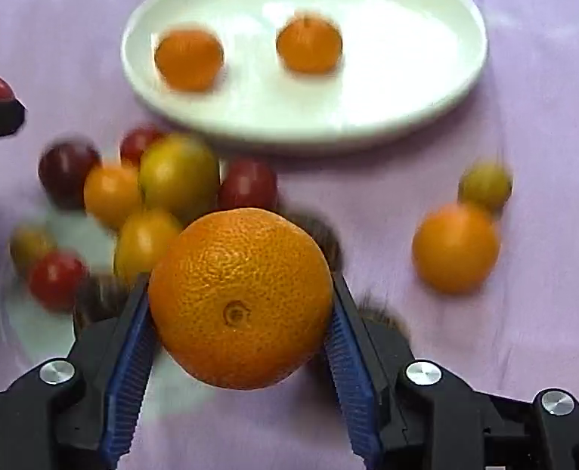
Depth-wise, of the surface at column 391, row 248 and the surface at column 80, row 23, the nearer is the surface at column 391, row 248.
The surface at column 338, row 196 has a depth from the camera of 24 cm.
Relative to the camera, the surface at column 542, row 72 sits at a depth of 29 cm.
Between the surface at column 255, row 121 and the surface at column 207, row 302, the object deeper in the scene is the surface at column 255, row 121.
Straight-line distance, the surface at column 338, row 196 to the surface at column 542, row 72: 19 cm.
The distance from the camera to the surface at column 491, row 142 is 26 cm.
